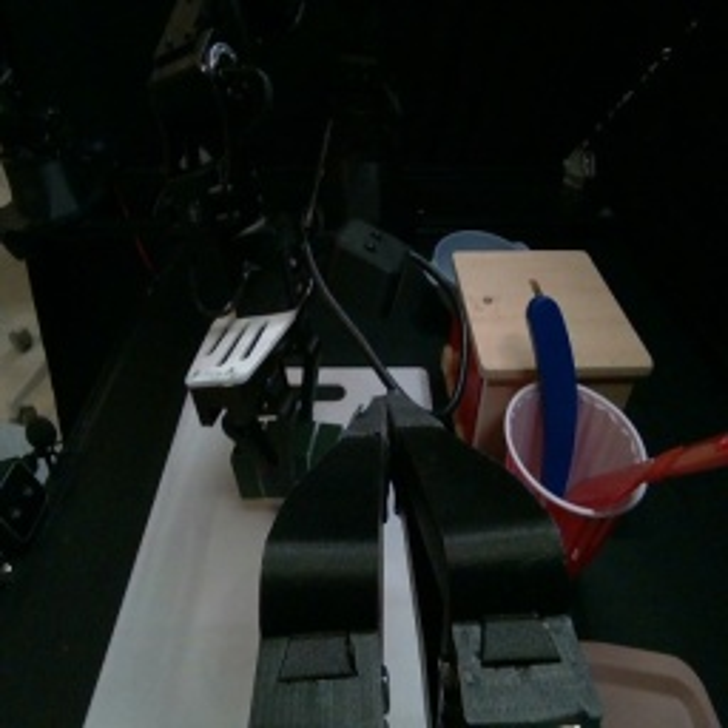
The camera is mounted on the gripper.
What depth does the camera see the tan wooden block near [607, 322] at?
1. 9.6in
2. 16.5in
2
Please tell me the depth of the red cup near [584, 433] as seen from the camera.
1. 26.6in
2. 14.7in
2
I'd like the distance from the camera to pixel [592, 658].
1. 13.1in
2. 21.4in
1
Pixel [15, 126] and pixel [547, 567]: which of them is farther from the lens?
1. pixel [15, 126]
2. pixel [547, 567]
1
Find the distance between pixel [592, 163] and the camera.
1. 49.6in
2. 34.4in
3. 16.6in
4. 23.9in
2
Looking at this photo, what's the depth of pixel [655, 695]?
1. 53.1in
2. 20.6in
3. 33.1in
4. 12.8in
4
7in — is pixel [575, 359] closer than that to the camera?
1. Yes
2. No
2
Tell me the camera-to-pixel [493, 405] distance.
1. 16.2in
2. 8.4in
1
